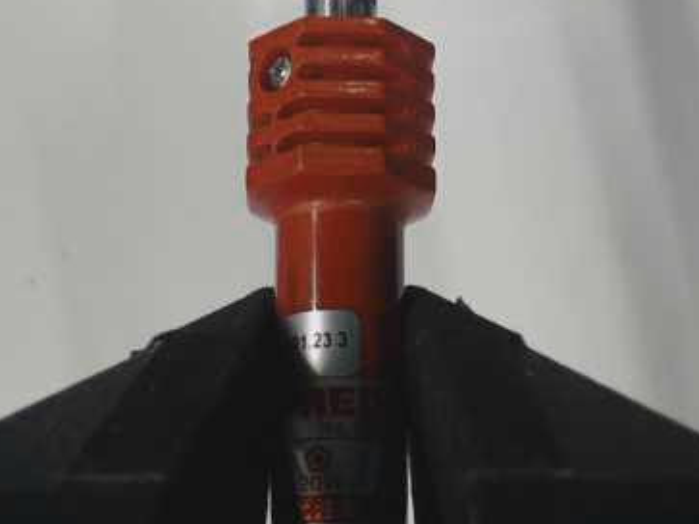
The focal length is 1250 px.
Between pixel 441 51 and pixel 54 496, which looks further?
pixel 441 51

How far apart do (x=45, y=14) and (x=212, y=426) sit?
17.8 centimetres

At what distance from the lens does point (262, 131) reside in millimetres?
157

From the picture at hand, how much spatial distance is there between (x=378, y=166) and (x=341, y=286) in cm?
1.5

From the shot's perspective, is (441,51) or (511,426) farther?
(441,51)

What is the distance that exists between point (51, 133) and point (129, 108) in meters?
0.02

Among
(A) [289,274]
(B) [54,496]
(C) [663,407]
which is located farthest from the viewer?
(C) [663,407]

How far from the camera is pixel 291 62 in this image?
0.15 metres

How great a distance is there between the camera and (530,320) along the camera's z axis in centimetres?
24.2

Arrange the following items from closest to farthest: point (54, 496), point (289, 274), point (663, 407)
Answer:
point (54, 496) < point (289, 274) < point (663, 407)

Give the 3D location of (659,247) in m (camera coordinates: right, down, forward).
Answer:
(0.060, -0.003, 0.242)

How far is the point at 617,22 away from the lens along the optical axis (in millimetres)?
249

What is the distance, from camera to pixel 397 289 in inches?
6.08

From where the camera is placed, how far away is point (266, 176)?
0.15 metres

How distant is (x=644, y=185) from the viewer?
244 millimetres

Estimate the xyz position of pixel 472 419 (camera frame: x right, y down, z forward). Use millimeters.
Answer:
(10, 12, 99)

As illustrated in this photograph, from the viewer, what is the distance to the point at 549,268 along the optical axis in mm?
243

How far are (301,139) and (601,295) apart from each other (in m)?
0.10

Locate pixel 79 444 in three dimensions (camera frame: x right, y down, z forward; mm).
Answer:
(-20, 14, 93)

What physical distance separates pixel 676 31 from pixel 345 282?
0.414 feet

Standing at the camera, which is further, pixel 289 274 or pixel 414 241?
pixel 414 241

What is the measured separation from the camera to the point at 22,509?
7.9 centimetres
